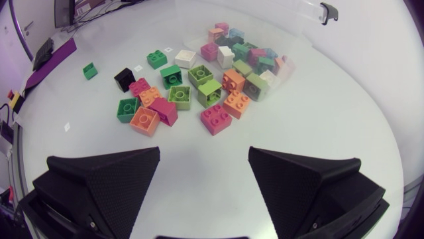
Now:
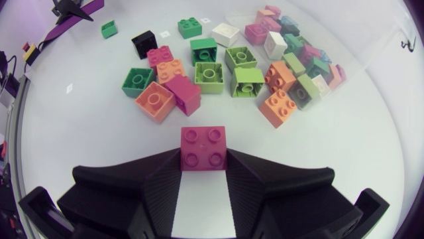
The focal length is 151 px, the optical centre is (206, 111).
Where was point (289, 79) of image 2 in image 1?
[239, 80]
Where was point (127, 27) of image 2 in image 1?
[104, 67]
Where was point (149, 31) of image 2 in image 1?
[126, 68]
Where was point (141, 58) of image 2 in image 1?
[124, 91]
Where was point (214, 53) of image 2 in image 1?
[180, 76]
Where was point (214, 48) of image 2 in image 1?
[179, 72]
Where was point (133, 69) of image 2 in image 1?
[122, 100]
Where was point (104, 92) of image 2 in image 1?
[100, 124]
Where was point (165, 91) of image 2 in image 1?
[151, 111]
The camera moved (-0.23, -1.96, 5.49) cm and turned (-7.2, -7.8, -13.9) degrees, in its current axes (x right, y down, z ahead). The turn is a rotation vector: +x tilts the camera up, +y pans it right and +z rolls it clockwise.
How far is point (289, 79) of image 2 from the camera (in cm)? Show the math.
In image 1: (239, 80)
Lens distortion: too large to triangulate
Estimated depth ≈ 15.4 cm
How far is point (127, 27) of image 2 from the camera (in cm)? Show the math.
In image 1: (104, 67)
Lens distortion: too large to triangulate
Estimated depth ≈ 24.9 cm
